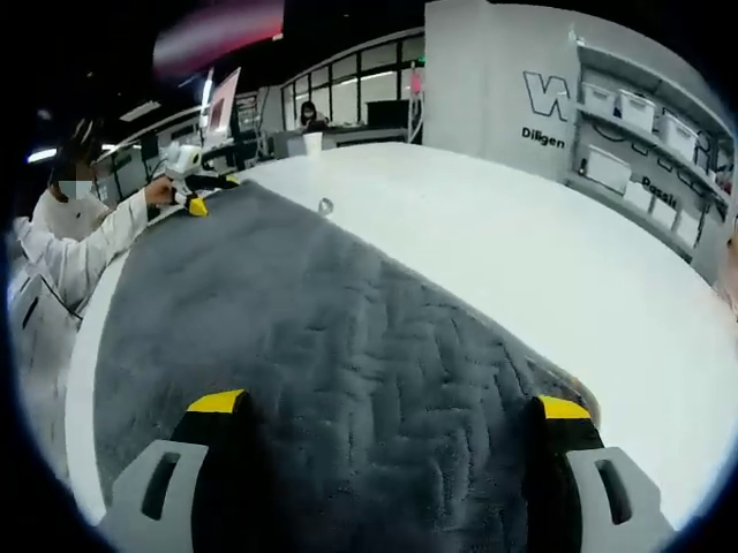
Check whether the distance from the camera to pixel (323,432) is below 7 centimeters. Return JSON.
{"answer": false}
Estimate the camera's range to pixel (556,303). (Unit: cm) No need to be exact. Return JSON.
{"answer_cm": 17}
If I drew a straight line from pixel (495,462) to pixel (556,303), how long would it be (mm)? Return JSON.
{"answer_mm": 151}
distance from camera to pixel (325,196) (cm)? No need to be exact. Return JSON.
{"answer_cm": 38}
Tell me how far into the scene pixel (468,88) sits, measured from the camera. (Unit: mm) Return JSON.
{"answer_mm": 1790}
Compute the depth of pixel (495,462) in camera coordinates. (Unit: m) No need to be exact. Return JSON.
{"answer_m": 0.09}
